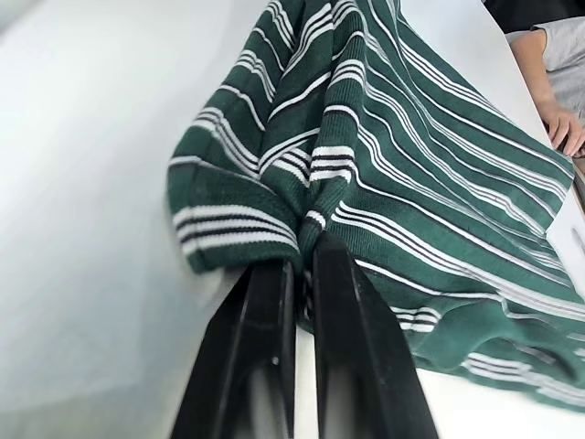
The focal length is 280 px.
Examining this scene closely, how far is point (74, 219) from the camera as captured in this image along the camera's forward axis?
0.277 feet

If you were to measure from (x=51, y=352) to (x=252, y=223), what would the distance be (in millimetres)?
64

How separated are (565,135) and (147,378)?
2.382 ft

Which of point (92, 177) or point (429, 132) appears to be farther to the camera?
point (429, 132)

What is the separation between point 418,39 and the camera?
0.776 feet

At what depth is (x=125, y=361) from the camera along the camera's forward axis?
81mm

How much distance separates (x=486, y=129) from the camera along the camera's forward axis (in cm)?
23.9

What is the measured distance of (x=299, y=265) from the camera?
0.241ft

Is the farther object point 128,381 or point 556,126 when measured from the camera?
point 556,126

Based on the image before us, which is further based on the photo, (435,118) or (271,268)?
(435,118)

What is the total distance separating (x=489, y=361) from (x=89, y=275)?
0.176m

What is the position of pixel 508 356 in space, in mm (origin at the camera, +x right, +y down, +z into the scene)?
(112, 66, 146)

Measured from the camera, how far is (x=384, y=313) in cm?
6.4

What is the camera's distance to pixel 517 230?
226 millimetres

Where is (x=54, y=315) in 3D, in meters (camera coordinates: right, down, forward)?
(-0.067, 0.023, 0.077)

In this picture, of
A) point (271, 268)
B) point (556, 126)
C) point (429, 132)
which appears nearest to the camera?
point (271, 268)

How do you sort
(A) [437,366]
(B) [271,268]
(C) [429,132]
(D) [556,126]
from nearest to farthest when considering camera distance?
(B) [271,268] < (A) [437,366] < (C) [429,132] < (D) [556,126]

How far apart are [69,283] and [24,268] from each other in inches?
0.46

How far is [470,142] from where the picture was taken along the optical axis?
0.229 m

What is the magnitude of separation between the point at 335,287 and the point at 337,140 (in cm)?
6.1

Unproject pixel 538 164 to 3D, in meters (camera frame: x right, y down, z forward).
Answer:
(0.210, -0.058, 0.239)

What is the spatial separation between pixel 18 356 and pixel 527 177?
0.324m

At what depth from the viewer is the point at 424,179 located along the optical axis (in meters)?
0.168
